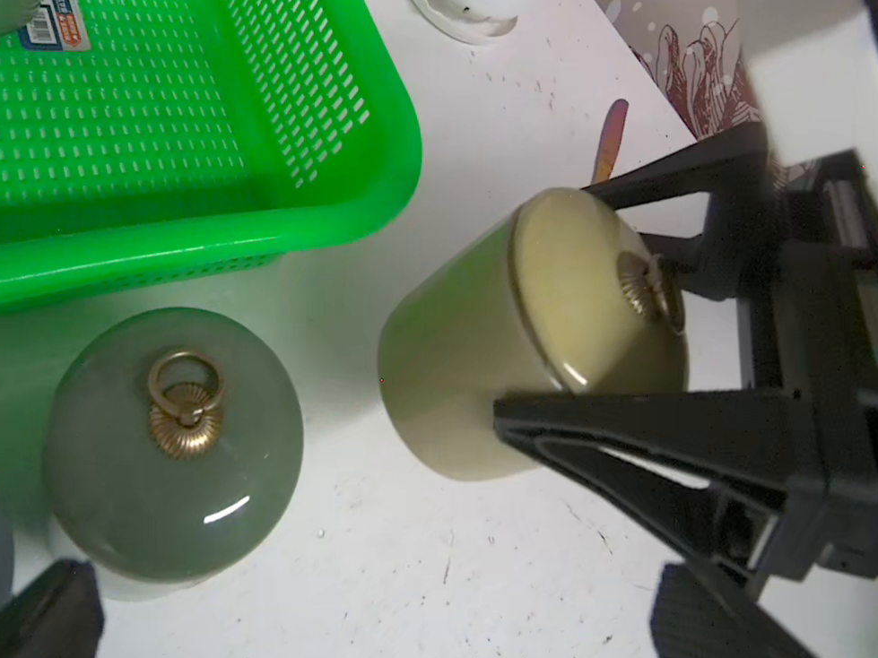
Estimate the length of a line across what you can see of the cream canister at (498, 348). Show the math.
Physical size ~ 10.5 cm
Endpoints: (385, 407), (658, 266)
Size in the image = sqrt((658 - 385)**2 + (407 - 266)**2) = 307 px
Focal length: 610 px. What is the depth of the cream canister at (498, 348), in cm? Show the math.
Distance from the camera = focal length * physical size / size in the image = 610 * 10.5 / 307 = 20.9 cm
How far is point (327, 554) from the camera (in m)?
0.274
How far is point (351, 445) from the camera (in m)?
0.304
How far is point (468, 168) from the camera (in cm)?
45.1
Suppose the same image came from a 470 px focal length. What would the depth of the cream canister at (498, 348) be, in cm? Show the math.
Distance from the camera = focal length * physical size / size in the image = 470 * 10.5 / 307 = 16.1 cm
